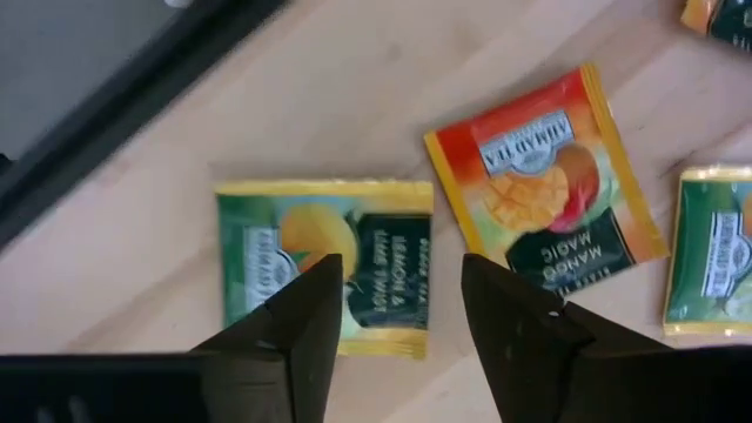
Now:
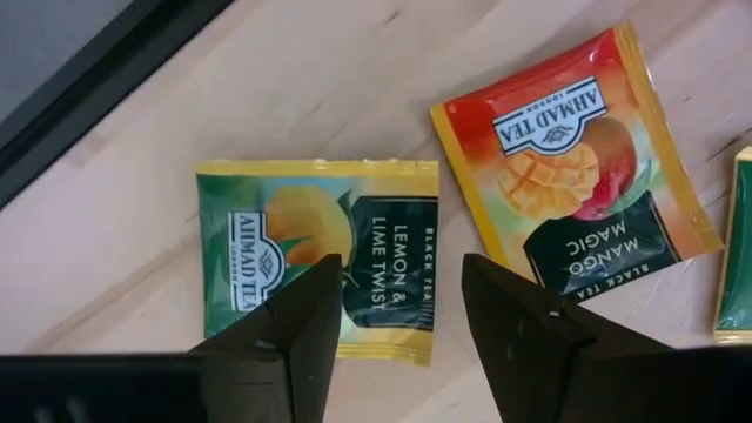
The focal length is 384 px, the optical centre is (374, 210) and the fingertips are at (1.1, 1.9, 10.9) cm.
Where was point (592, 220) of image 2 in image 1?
[563, 232]
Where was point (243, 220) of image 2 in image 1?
[259, 235]
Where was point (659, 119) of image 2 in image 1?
[618, 145]
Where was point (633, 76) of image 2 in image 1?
[596, 109]
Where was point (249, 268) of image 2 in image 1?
[266, 278]
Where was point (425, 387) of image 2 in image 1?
[420, 379]
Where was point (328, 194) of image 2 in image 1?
[335, 211]
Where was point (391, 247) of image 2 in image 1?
[392, 257]
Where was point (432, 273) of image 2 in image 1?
[426, 279]
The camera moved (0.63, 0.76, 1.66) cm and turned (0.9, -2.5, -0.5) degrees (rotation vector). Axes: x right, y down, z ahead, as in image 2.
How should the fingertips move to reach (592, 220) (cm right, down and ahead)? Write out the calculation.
Match in image 1: (563, 232)
Lens distortion: small, but the shift is too small to rely on once the turn is undone
Estimated depth ≈ 11.8 cm
Right of the camera = (x - centre x) · depth / focal length = (592 - 374) · 11.8 / 384 = 6.7 cm
Down from the camera = (y - centre y) · depth / focal length = (220 - 210) · 11.8 / 384 = 0.3 cm
From the fingertips = (right, down, depth) - fingertips = (6.7, 0.3, 11.8) - (1.1, 1.9, 10.9) = (5.6, -1.6, 0.9) cm
Between the fingers? no
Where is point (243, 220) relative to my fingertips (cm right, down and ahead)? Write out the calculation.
Match in image 1: (259, 235)
Lens distortion: small
With the camera's turn undone = (259, 235) rotated by (-0.9, 2.5, 0.5) degrees = (277, 240)
Parallax in x = 277 - 243 = 34 px
Pixels from centre = 277 - 374 = -97 px
Depth = (focal length · move right - pixels from centre · move ahead) / parallax = (384 · 0.63 - (-97) · 1.66) / 34 = (241.92 - (-161.02)) / 34 = 402.94 / 34 = 11.9 cm
Right of the camera = (x - centre x) · depth / focal length = (243 - 374) · 11.9 / 384 = -4.1 cm
Down from the camera = (y - centre y) · depth / focal length = (220 - 210) · 11.9 / 384 = 0.3 cm
From the fingertips = (right, down, depth) - fingertips = (-4.1, 0.3, 11.9) - (1.1, 1.9, 10.9) = (-5.2, -1.6, 1.0) cm
Between the fingers? no
